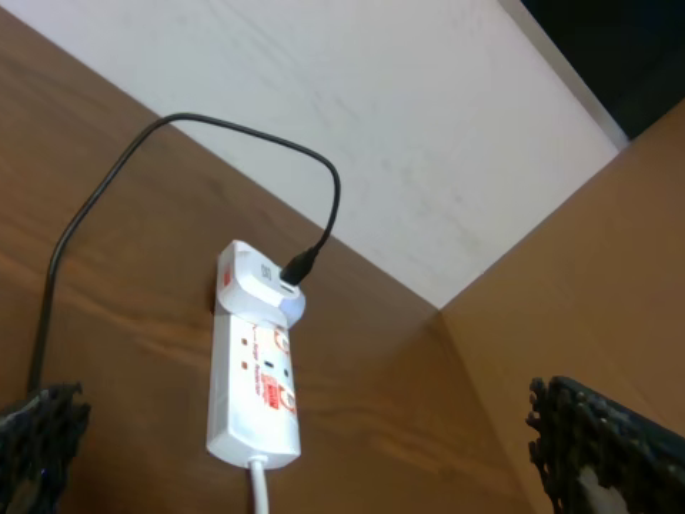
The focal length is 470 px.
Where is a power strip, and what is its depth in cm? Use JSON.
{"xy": [251, 430], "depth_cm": 28.4}
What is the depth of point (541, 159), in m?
0.662
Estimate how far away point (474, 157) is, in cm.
64.9
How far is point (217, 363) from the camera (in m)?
0.329
